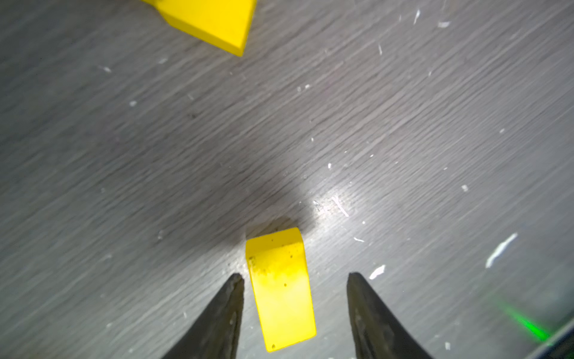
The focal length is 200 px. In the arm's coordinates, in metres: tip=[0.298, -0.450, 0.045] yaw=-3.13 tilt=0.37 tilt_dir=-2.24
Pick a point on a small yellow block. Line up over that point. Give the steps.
Small yellow block: at (281, 289)
Where the gripper would land: (288, 274)
Gap right in the picture: about -0.003 m
Gap up in the picture: about -0.008 m
Picture right, in the arm's axes = (cos(yaw), sin(yaw)) = (cos(-3.13), sin(-3.13)) = (-1.000, -0.012)
Picture up, in the arm's axes = (-sin(yaw), cos(yaw)) = (0.012, -1.000)
Move = gap right * picture right + gap up * picture up = -0.003 * (-1.000, -0.012) + (-0.008) * (0.012, -1.000) = (0.003, 0.008) m
New position = tip + move = (0.298, -0.450) + (0.003, 0.008) = (0.301, -0.442) m
Distance to move = sqrt(0.003^2 + 0.008^2) = 0.009 m
Lined up before moving (within 0.02 m)? 0.009 < 0.02, so yes
